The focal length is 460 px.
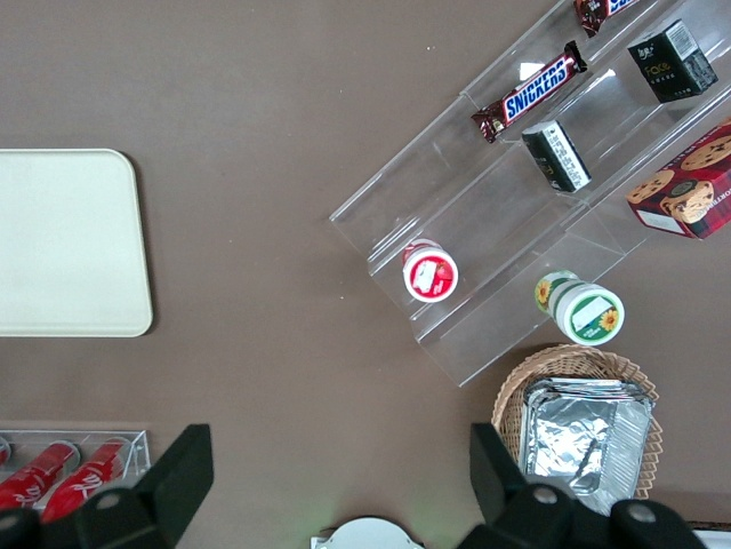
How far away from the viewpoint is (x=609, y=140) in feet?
1.813

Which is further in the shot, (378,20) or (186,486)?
(378,20)

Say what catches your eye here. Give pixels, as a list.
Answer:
- cream tray (63, 239)

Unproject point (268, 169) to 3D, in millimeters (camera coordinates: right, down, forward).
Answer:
(-131, -129, 575)

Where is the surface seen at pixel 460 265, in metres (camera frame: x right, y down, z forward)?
(0.116, -0.007, 0.594)

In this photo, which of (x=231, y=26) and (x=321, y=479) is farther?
(x=321, y=479)

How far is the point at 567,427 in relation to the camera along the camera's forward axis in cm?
57.7

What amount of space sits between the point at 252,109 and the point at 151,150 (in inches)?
5.55

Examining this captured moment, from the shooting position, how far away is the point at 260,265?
0.606m

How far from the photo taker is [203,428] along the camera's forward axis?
137 millimetres

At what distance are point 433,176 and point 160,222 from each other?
36.0 cm

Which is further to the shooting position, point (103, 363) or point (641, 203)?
point (103, 363)

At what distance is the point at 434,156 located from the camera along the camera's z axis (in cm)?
56.3

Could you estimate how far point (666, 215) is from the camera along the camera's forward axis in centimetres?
43.1

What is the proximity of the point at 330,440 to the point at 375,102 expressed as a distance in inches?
18.74

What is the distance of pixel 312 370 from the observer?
0.643 meters

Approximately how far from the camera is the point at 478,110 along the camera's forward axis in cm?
53.4

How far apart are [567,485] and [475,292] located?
29.4cm
